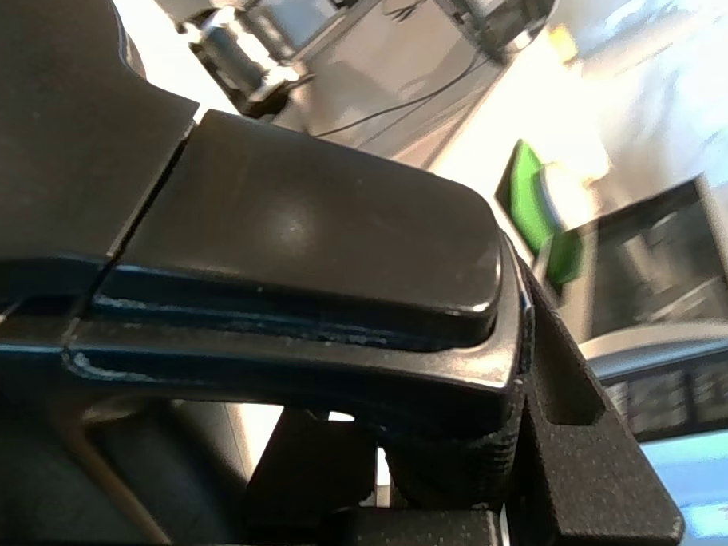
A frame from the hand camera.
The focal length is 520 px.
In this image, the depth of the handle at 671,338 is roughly 0.51 metres.
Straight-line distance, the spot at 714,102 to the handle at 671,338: 1.14 metres.
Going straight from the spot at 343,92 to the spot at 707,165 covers 1.06 metres.
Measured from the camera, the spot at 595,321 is 0.68 metres away.
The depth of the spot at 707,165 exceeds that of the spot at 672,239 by 0.70 metres.
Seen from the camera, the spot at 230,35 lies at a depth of 1.18 metres.
